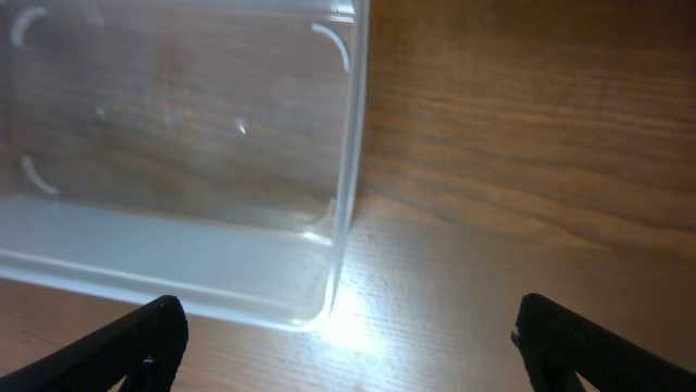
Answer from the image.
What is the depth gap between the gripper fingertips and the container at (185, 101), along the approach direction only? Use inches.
Something like 7.9in.
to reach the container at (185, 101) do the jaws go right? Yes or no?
No
